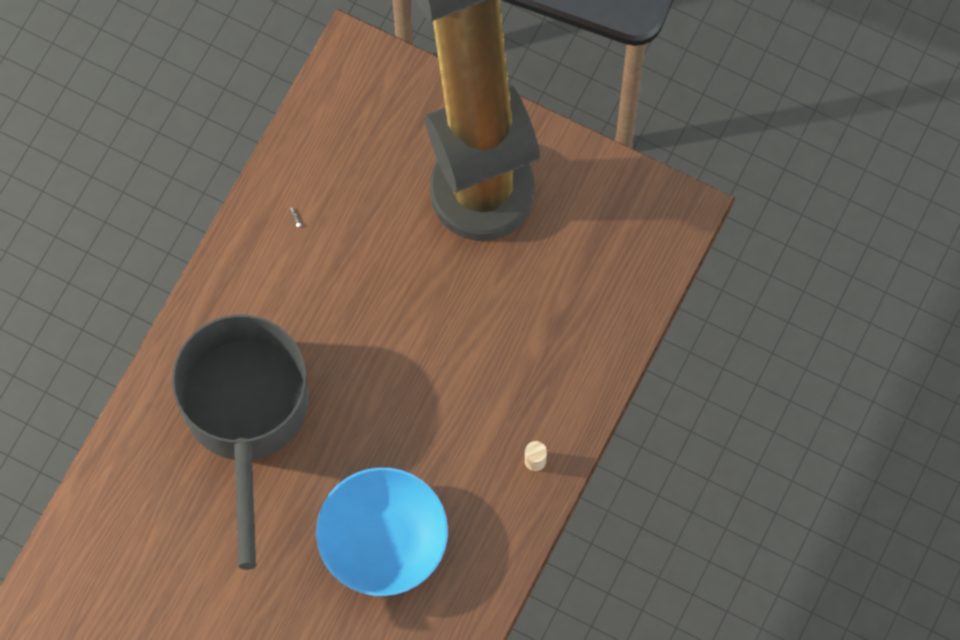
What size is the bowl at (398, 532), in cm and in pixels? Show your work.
Physical size ≈ 16.5 cm
Edges: (316, 532), (446, 532)
Size in the image = 446 - 316 = 130 px
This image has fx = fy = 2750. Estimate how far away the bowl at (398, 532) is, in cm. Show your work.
Distance = focal length * physical size / size in the image = 2750 * 16.5 / 130 = 349.0 cm
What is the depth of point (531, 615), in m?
4.23
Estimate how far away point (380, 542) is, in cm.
351.9
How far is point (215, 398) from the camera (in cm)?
358.0
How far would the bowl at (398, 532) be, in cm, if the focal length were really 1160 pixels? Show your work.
Distance = focal length * physical size / size in the image = 1160 * 16.5 / 130 = 147.2 cm
